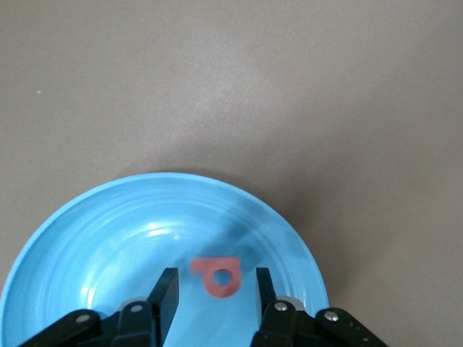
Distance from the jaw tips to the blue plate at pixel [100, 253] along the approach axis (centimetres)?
1.7 cm more.

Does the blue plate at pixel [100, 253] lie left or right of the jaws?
I'd say left.

